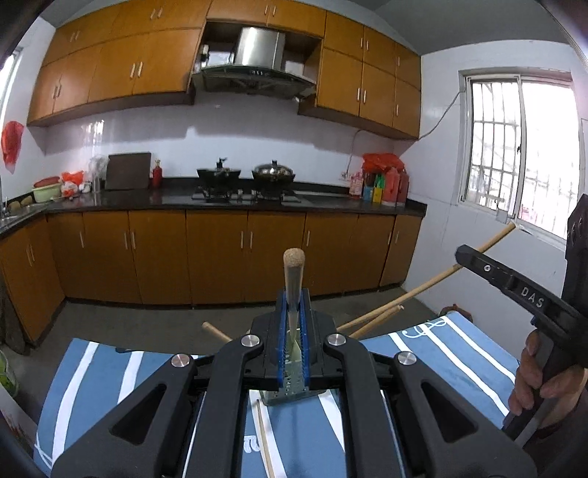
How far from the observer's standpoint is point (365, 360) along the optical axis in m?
0.065

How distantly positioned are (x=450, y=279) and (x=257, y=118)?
213.0cm

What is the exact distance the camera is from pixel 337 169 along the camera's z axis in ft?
6.823

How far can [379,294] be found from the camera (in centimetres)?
199.1

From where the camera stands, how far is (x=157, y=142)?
149.0 cm

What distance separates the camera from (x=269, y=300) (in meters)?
1.655

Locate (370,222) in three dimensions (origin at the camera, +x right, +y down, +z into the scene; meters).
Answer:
(0.602, -0.125, 1.695)

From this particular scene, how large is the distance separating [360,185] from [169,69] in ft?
6.304

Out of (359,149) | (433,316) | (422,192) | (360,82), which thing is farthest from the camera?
(359,149)

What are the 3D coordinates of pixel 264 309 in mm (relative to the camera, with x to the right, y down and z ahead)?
(-218, 529, 1626)

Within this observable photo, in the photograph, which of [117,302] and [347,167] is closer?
[117,302]

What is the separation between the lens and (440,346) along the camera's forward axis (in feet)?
1.670

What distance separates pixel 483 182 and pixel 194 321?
8.307ft

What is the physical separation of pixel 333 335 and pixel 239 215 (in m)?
1.335

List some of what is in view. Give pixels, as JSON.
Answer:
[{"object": "chopstick", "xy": [293, 272]}]

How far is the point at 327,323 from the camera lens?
9.1 cm

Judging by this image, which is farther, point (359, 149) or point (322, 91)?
point (359, 149)

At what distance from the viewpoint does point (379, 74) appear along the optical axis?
4.883ft
